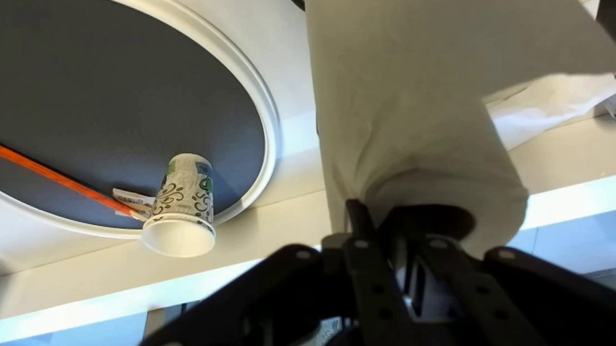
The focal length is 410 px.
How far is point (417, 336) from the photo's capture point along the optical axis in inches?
3.11

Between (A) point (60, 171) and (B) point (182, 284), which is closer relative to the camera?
(A) point (60, 171)

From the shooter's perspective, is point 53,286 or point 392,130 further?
point 53,286

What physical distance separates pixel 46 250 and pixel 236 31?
609 mm

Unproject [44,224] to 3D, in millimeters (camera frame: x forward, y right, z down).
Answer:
(697, -457, 89)

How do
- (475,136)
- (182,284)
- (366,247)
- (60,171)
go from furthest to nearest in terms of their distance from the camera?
(182,284)
(60,171)
(475,136)
(366,247)

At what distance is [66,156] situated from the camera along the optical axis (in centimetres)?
55.2

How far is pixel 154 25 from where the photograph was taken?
16.40 inches

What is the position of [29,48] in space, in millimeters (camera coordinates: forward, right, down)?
(427, -292, -131)

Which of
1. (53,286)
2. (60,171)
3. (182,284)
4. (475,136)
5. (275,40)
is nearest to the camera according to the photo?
(475,136)

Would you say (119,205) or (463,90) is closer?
(463,90)

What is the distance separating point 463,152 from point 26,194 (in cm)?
66.8

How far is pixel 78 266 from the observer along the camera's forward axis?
0.775m

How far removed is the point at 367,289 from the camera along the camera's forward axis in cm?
9.7

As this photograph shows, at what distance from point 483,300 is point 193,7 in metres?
0.418

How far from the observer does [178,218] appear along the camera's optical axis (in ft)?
1.590

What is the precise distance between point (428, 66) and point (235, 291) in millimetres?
108

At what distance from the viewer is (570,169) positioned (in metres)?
0.569

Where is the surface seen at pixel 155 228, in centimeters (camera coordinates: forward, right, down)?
(50.2, -19.0, 6.9)

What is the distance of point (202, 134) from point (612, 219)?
0.678 meters

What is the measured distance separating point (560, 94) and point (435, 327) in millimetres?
551

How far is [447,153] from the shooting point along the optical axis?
0.144 metres

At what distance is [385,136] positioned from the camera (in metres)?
0.152
